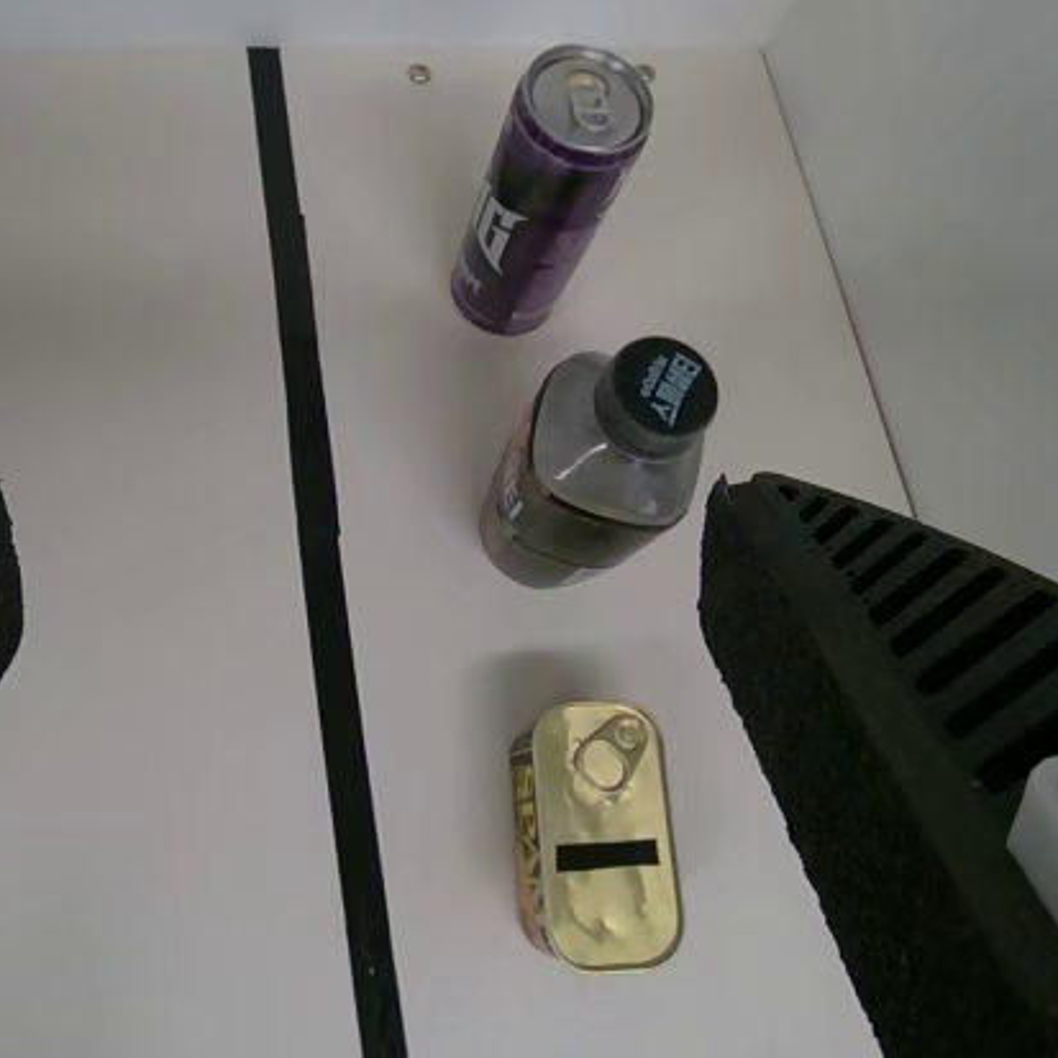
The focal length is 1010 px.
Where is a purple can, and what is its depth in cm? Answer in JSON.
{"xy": [541, 216], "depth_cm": 43.3}
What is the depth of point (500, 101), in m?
0.589
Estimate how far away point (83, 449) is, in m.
0.471
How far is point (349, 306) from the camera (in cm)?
52.2
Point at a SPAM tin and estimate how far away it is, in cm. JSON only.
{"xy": [598, 854], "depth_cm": 39.7}
